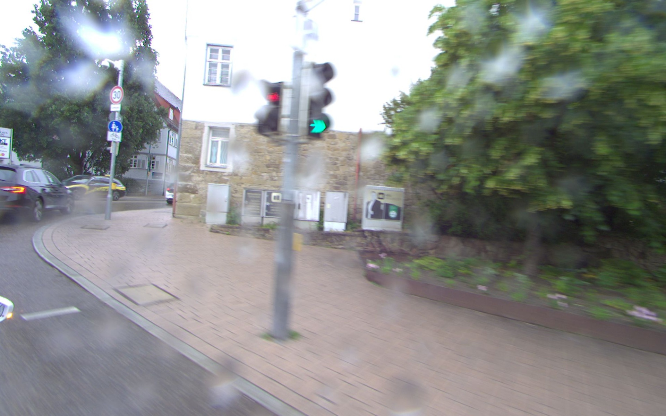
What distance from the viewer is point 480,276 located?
6.82 meters

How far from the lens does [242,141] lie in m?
13.3

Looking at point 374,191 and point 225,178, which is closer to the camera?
point 374,191

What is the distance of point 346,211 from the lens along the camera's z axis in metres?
12.6

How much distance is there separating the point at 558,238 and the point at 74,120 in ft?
110

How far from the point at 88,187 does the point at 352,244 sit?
17621 mm

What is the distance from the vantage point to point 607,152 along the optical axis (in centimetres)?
460

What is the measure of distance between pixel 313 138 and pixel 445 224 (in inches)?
340

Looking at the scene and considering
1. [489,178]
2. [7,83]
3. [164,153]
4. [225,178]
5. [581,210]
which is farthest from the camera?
[164,153]

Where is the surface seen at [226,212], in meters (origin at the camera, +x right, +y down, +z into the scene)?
(-3.99, -0.17, 12.62)

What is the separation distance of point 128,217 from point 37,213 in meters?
3.00

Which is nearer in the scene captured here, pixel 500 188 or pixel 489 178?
pixel 500 188

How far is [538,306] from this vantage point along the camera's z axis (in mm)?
5130

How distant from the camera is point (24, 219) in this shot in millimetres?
8556

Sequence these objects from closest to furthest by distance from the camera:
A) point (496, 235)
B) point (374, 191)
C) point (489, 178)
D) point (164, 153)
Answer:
point (489, 178)
point (496, 235)
point (374, 191)
point (164, 153)

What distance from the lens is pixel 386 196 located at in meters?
12.5

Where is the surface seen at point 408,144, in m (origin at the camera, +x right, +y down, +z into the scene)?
(1.35, -1.27, 6.23)

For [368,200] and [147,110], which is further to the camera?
[147,110]

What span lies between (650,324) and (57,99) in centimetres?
3510

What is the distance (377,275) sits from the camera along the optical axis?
6616mm

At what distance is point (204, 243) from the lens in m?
8.98

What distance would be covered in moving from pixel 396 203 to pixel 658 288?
7477 millimetres

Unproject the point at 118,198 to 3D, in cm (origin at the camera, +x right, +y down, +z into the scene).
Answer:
(-1412, -121, 2240)
